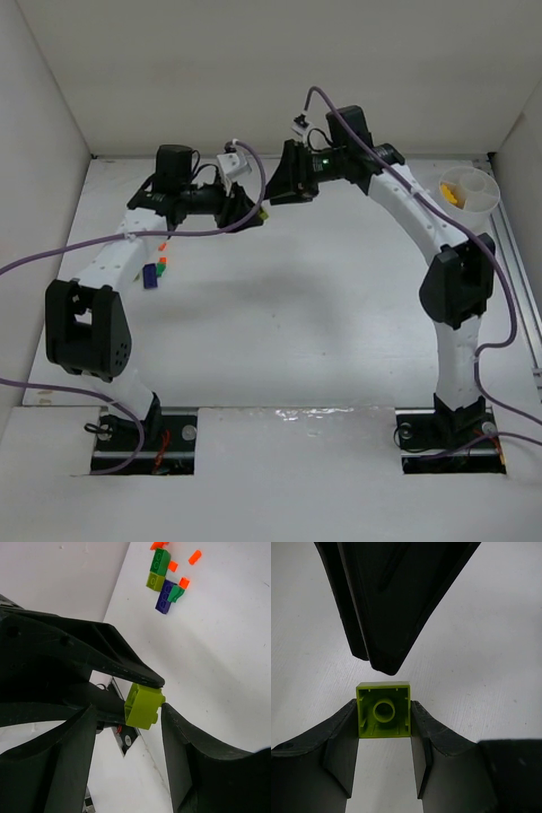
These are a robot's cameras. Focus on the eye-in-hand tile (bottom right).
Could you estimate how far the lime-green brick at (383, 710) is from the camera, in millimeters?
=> Approximately 140 millimetres
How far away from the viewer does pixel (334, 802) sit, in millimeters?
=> Approximately 81 millimetres
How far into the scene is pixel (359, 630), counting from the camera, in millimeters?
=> Approximately 132 millimetres
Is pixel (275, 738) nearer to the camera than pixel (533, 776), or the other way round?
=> Pixel (533, 776)
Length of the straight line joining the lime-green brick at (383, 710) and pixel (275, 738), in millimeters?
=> Approximately 258 millimetres
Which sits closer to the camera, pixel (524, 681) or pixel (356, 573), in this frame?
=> Pixel (356, 573)
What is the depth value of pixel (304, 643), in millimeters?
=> Approximately 371 millimetres
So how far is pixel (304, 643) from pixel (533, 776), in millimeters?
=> Approximately 398 millimetres
